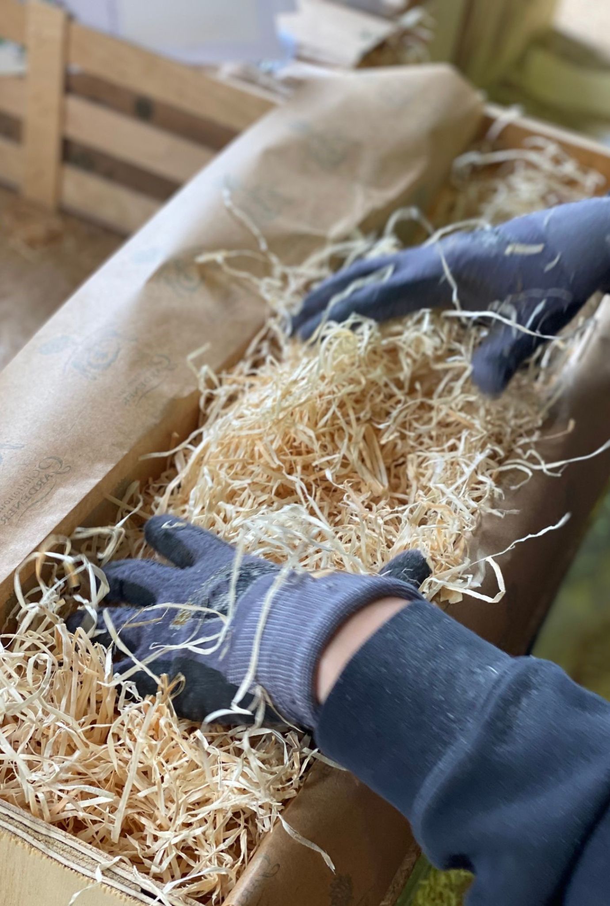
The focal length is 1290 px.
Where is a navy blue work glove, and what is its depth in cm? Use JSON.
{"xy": [200, 630], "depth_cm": 84.3}
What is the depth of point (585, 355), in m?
1.069
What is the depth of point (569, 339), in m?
1.104
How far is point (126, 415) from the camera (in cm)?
97.4
